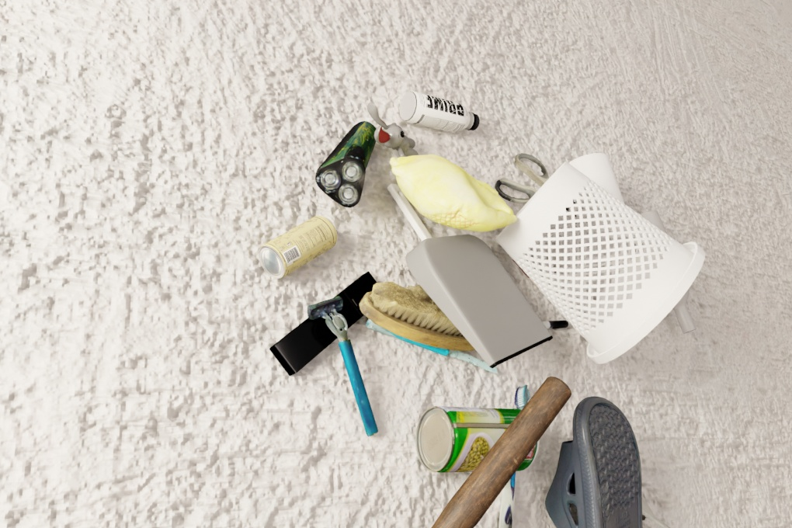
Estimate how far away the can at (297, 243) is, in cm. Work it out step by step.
Edges: (262, 267), (334, 226)
True span across the view ~ 8.6 cm
Span in pixels = sqrt((334 - 262)**2 + (267 - 226)**2) = 83 px
Focal length ~ 710 px
Distance = focal length * true span / span in pixels = 710 * 8.6 / 83 = 73.6 cm
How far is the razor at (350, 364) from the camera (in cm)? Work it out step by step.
Edges: (331, 298), (369, 436)
True span across the view ~ 14.3 cm
Span in pixels = sqrt((369 - 331)**2 + (436 - 298)**2) = 143 px
Distance = focal length * true span / span in pixels = 710 * 14.3 / 143 = 71.0 cm
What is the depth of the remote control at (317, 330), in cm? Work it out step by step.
Edges: (277, 359), (376, 281)
True span across the view ~ 13.0 cm
Span in pixels = sqrt((376 - 277)**2 + (359 - 281)**2) = 126 px
Distance = focal length * true span / span in pixels = 710 * 13.0 / 126 = 73.3 cm
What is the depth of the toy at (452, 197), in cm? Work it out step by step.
Edges: (390, 158), (509, 225)
True span across the view ~ 16.4 cm
Span in pixels = sqrt((509 - 390)**2 + (225 - 158)**2) = 137 px
Distance = focal length * true span / span in pixels = 710 * 16.4 / 137 = 85.0 cm
